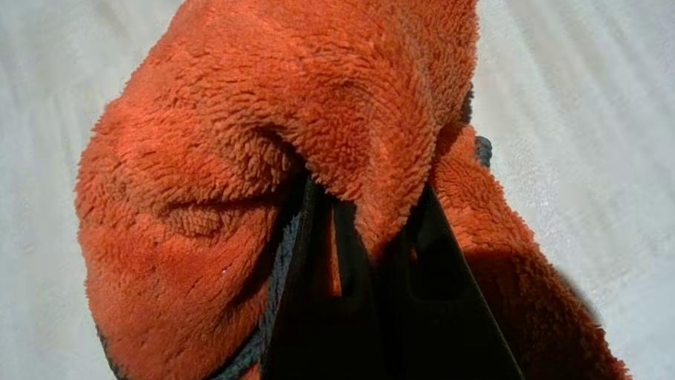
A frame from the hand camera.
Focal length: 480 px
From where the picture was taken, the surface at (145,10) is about 16.3 cm away.
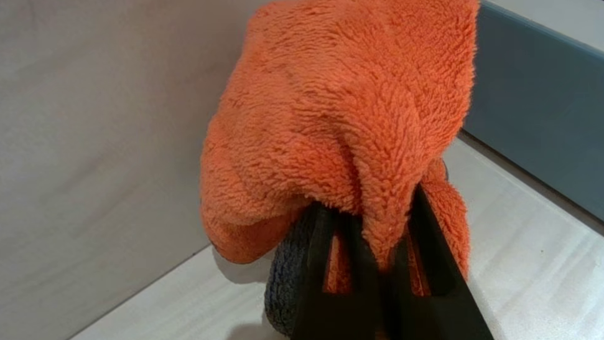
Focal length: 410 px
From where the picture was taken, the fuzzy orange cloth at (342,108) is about 9.6 cm away.
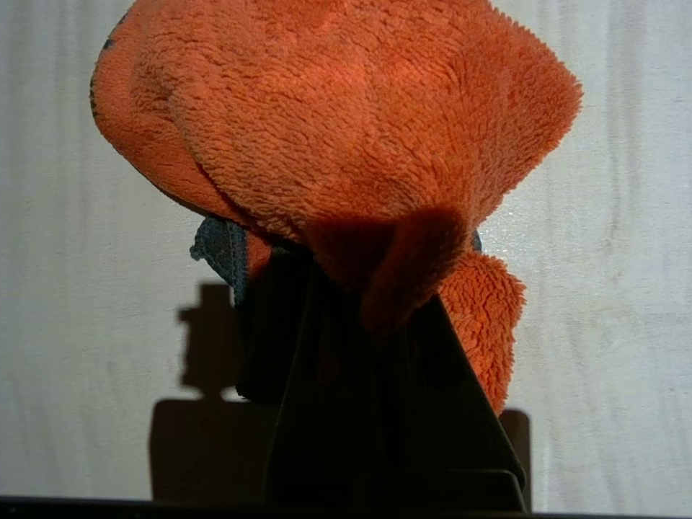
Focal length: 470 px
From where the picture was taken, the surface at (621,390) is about 14.7 cm away.
